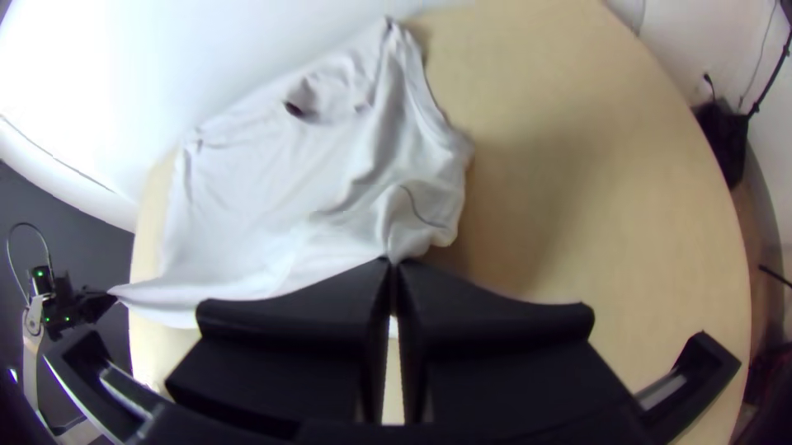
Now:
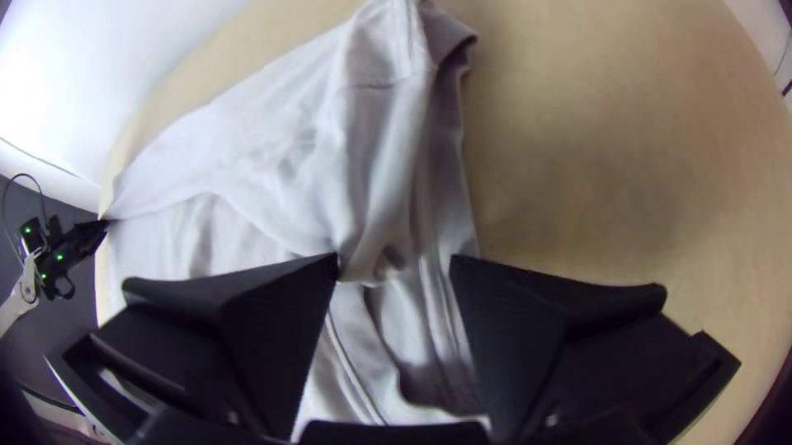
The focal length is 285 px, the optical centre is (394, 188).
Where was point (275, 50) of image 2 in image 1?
[331, 107]
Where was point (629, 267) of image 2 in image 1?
[526, 220]
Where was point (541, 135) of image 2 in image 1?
[480, 160]
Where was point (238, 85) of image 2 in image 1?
[303, 128]
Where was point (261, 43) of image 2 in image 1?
[318, 100]
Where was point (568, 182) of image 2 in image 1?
[492, 182]
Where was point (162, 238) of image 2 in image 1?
[237, 231]
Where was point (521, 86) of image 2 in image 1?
[472, 136]
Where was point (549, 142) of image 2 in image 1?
[483, 164]
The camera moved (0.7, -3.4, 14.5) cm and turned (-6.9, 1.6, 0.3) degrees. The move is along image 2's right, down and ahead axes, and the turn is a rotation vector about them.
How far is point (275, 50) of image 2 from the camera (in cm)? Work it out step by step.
Same point in image 1: (331, 107)
Lens distortion: too large to triangulate
Depth by eye ≈ 21.5 cm
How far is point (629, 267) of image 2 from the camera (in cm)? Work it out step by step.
Same point in image 1: (526, 220)
Lens distortion: too large to triangulate
Depth by eye ≈ 8.8 cm
